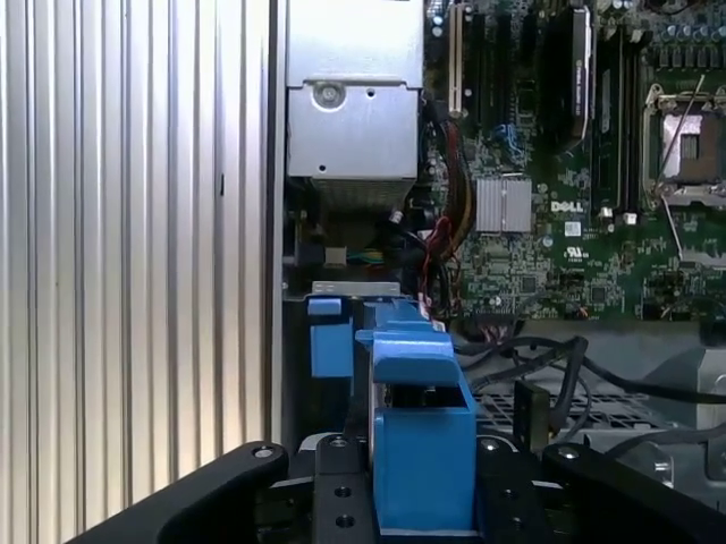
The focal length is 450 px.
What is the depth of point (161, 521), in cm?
8.1
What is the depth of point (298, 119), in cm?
21.4
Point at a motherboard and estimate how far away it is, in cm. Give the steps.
Pixel: (608, 220)
Opposite edges: (576, 25), (576, 317)
Size in the image = 317 - 25 = 292 px
Actual size ≈ 21.4 cm
Depth = focal length * actual size / size in the image = 450 * 21.4 / 292 = 33.0 cm
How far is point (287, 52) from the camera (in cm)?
21.2
